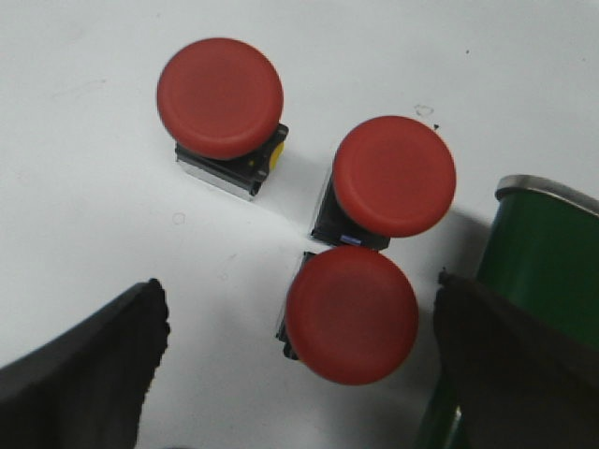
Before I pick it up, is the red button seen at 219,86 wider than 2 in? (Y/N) N
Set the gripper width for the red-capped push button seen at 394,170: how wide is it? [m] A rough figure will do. 0.04 m wide.
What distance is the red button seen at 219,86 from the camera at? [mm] I'd say 139 mm.
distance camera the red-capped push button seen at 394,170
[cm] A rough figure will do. Maybe 14 cm.
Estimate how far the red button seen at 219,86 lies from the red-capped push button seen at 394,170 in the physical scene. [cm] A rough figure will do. My estimate is 6 cm.
